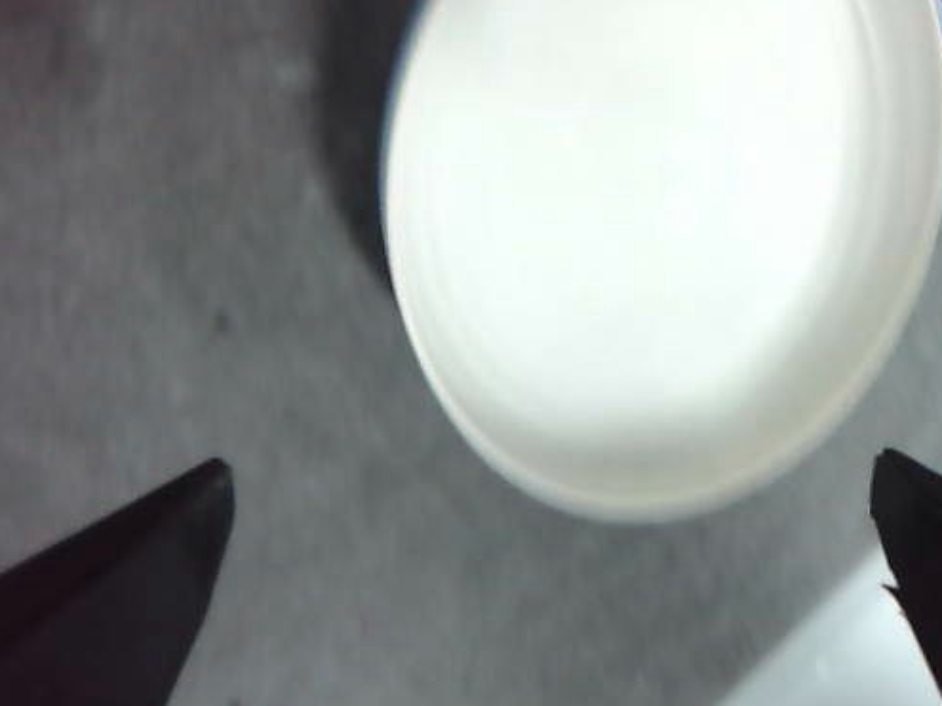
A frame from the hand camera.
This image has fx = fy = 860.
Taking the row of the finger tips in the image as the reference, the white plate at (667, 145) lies above it.
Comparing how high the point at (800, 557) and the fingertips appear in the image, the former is lower.
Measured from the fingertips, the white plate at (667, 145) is 16.4 cm away.
